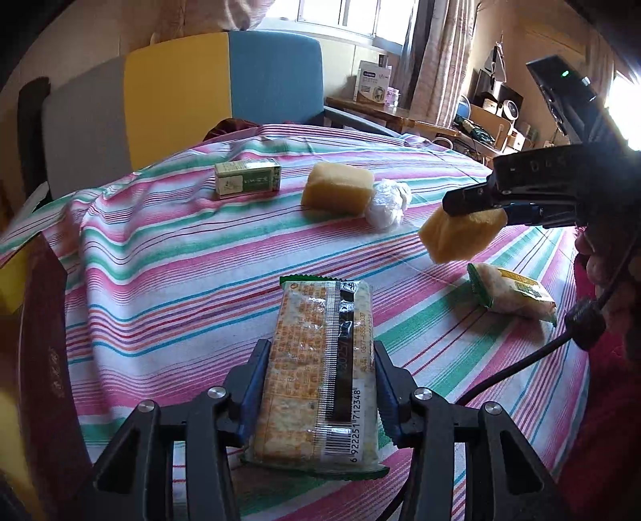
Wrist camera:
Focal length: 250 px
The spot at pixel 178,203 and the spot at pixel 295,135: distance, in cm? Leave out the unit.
25.9
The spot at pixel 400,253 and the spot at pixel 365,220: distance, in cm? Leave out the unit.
5.5
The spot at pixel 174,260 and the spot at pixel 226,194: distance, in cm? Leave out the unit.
10.1
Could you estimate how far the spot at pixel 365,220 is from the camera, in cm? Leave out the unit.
24.0
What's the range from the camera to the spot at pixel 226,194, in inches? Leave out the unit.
9.2
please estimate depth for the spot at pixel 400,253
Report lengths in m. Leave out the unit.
0.209
